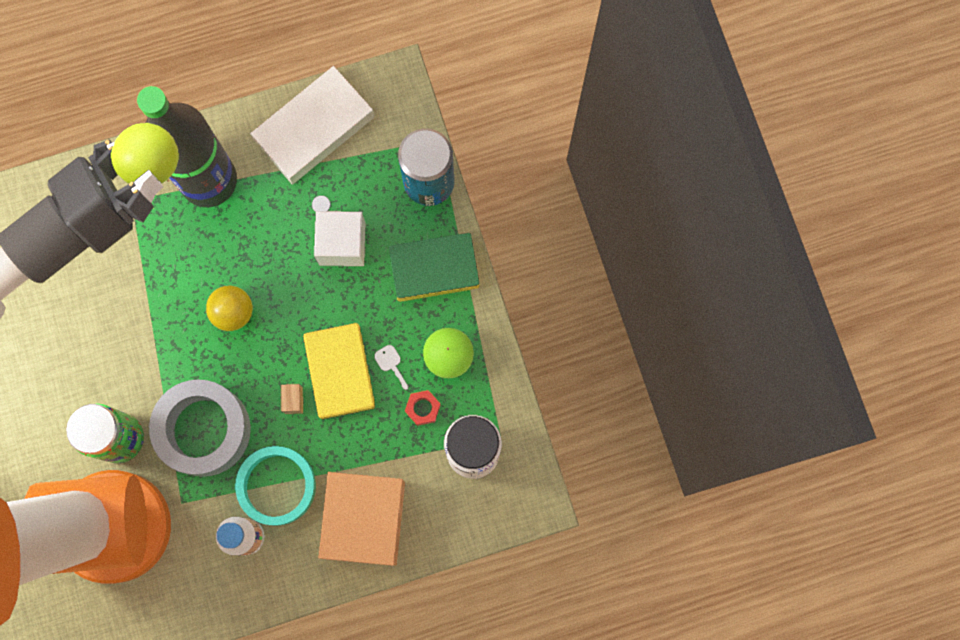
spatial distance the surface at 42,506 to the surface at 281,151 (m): 0.59
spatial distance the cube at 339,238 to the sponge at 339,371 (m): 0.17
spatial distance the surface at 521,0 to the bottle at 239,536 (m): 1.46
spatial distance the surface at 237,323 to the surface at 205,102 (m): 1.07
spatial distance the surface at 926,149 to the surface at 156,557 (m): 1.71
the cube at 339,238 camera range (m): 1.63
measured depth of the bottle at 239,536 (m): 1.51
